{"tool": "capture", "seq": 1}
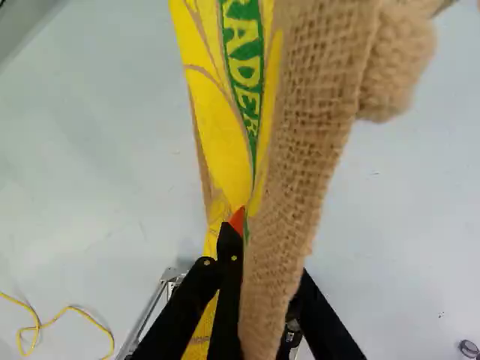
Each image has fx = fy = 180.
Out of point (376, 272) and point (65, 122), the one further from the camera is point (376, 272).
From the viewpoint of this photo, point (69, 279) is 729 mm away.
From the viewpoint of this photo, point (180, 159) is 583 mm away.
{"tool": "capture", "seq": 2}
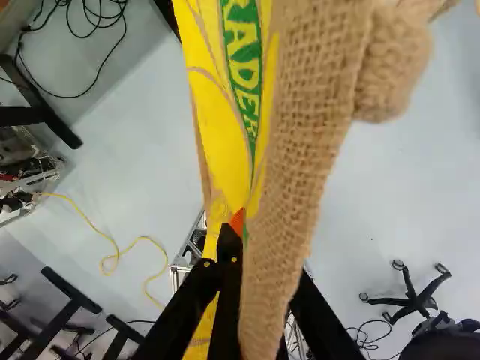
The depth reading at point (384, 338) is 1694 mm.
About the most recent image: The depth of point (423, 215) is 1211 mm.
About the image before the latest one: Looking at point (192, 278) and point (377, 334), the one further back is point (377, 334).
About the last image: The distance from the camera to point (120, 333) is 1634 mm.
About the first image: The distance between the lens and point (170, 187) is 612 mm.
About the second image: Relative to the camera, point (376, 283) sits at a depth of 1436 mm.
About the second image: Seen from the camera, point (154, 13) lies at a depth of 843 mm.
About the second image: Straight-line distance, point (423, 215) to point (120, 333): 2698 mm.
